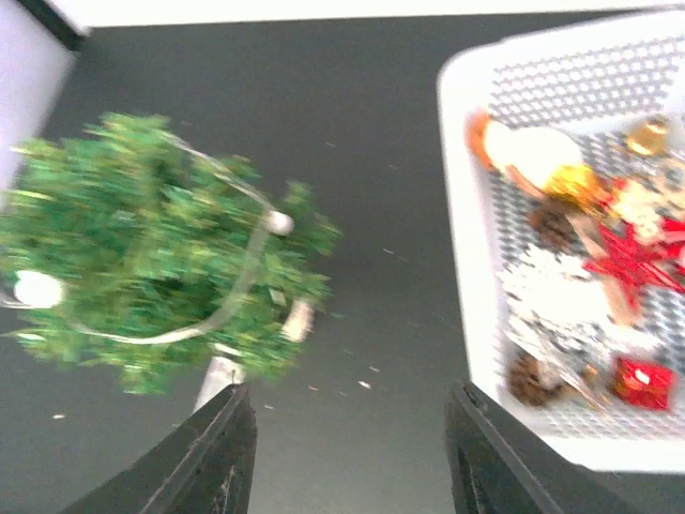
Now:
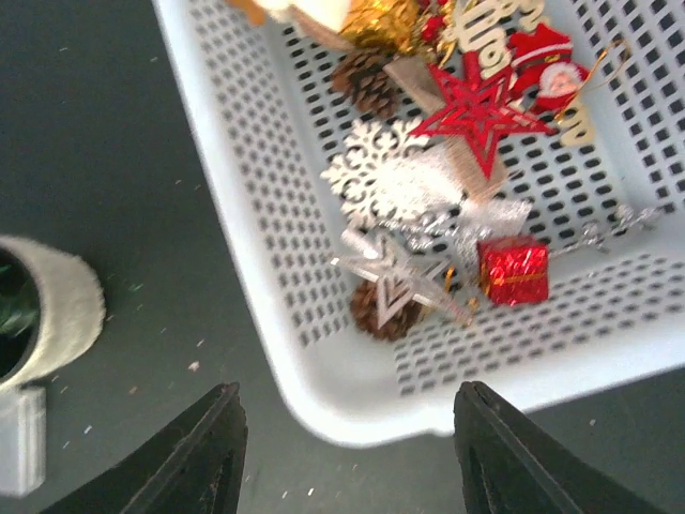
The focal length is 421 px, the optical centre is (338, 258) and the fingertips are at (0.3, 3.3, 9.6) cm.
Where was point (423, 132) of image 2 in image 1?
[587, 267]
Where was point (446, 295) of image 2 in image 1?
[586, 386]
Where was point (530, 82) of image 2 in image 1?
[672, 254]
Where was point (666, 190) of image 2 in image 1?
out of view
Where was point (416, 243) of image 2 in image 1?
[564, 344]
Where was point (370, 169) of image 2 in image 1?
[537, 282]
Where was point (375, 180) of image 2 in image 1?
[539, 290]
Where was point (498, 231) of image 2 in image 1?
[633, 353]
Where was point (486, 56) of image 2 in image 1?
[643, 229]
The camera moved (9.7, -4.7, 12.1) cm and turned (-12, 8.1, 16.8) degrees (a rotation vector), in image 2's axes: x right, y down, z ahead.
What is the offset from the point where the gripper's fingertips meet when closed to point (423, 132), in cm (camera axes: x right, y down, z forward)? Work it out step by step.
Match in image 1: (587, 267)
Lens distortion: small
Corrected for the turn = (587, 267) rotated by (12, -8.1, -16.8) degrees = (500, 119)
Shift in x = 500 − 423 = 77 px
Pixels from centre = 500 − 338 = 162 px
Depth = (focal length × move right − pixels from centre × move ahead) ÷ shift = (421 × 9.7 − 162 × 12.1) ÷ 77 = (4083.7 − 1960.2) ÷ 77 = 2123.5 ÷ 77 = 27.6 cm
Right of the camera = (x − centre x) × depth ÷ focal length = (423 − 338) × 27.6 ÷ 421 = 5.6 cm
Down from the camera = (y − centre y) × depth ÷ focal length = (132 − 258) × 27.6 ÷ 421 = -8.3 cm
From the fingertips = (right, down, depth) − fingertips = (5.6, -8.3, 27.6) − (0.3, 3.3, 9.6) = (5.3, -11.6, 18.0) cm
Between the fingers? no
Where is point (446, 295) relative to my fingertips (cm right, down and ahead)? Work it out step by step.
Match in image 1: (586, 386)
Lens distortion: small
Corrected for the turn = (586, 386) rotated by (12, -8.1, -16.8) degrees = (519, 229)
Shift in x = 519 − 446 = 73 px
Pixels from centre = 519 − 338 = 181 px
Depth = (focal length × move right − pixels from centre × move ahead) ÷ shift = (421 × 9.7 − 181 × 12.1) ÷ 73 = (4083.7 − 2190.1) ÷ 73 = 1893.6 ÷ 73 = 25.9 cm
Right of the camera = (x − centre x) × depth ÷ focal length = (446 − 338) × 25.9 ÷ 421 = 6.6 cm
Down from the camera = (y − centre y) × depth ÷ focal length = (295 − 258) × 25.9 ÷ 421 = 2.3 cm
From the fingertips = (right, down, depth) − fingertips = (6.6, 2.3, 25.9) − (0.3, 3.3, 9.6) = (6.3, -1.0, 16.3) cm
Between the fingers? no
